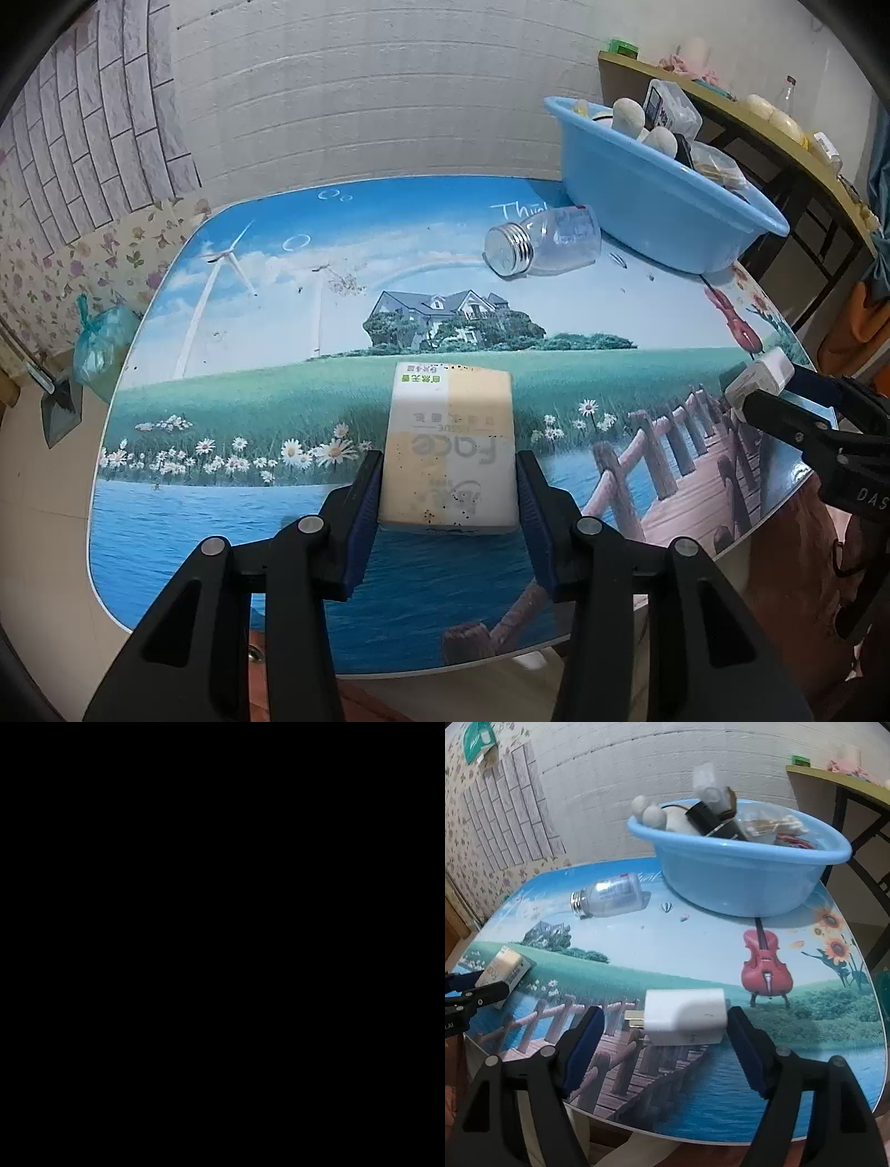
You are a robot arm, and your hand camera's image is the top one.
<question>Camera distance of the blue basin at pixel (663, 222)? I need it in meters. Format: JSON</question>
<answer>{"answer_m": 0.195}</answer>
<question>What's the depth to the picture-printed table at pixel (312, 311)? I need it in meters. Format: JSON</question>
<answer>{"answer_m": 0.179}</answer>
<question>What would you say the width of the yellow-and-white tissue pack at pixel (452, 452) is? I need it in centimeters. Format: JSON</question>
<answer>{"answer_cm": 4.3}</answer>
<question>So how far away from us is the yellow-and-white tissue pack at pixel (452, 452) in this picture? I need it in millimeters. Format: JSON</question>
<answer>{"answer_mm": 109}</answer>
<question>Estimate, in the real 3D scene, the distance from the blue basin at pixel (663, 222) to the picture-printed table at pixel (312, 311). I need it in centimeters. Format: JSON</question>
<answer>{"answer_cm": 24.5}</answer>
